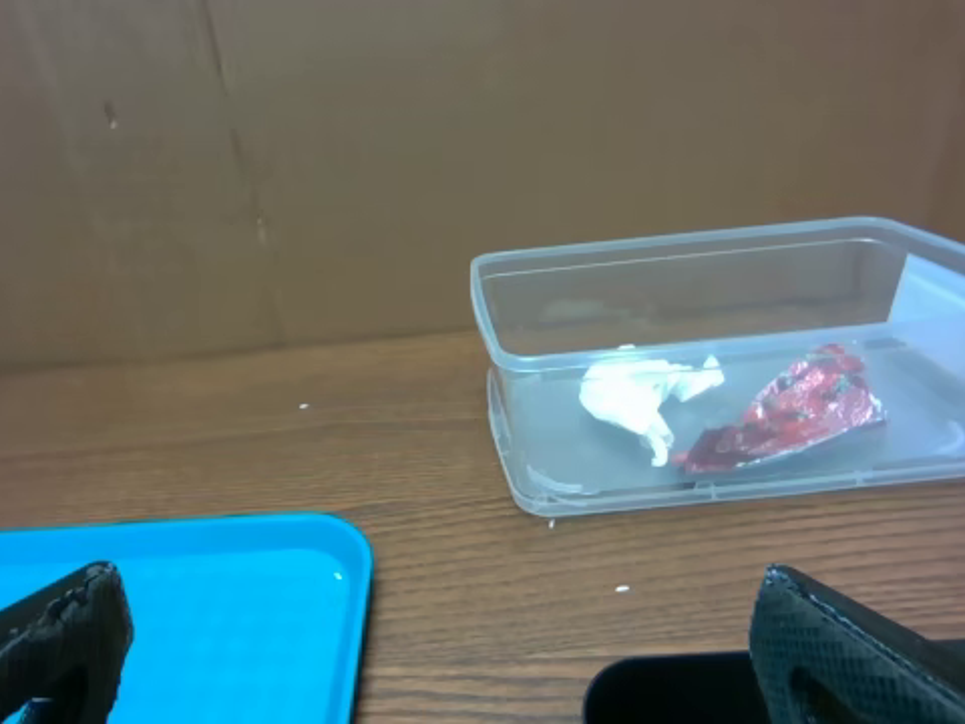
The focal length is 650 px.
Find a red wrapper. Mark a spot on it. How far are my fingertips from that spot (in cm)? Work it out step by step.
Where the fingertips would meet: pixel (434, 598), depth: about 9.5 cm
Red wrapper: pixel (795, 409), depth: about 35.4 cm
Ahead = object depth - fingertip depth = 35.4 - 9.5 = 25.9 cm
Right of the fingertips: about 19.6 cm
Down from the fingertips: about -0.7 cm
Total distance = sqrt(ahead^2 + right^2 + down^2) = sqrt(25.9^2 + 19.6^2 + (-0.7)^2) = 32.5 cm
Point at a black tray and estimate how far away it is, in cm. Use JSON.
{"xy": [664, 690], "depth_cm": 24.5}
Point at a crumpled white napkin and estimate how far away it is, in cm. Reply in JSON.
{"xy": [644, 393], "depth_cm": 34.3}
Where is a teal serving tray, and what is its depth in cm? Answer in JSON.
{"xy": [232, 616], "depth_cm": 33.5}
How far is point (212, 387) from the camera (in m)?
0.581
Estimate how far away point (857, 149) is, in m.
0.558
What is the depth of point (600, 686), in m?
0.235
